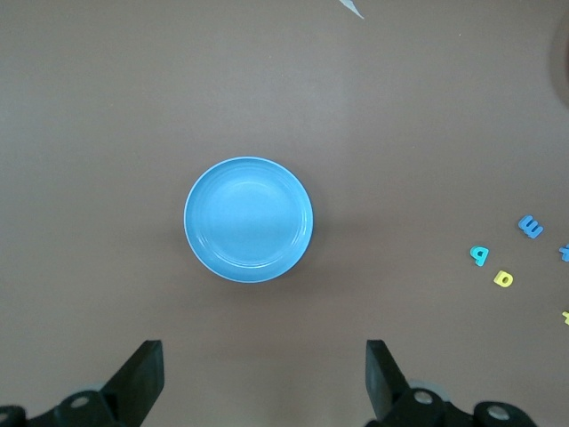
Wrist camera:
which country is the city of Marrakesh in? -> Morocco
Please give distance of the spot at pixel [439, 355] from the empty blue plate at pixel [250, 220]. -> About 0.41 meters
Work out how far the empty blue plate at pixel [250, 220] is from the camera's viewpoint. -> About 0.55 meters
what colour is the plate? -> The plate is blue.
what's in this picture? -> An empty blue plate sits on a plain grey-brown surface with a few small colourful letters to its right and two black gripper fingers at the bottom edge.
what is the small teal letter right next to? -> It's next to a small yellow letter.
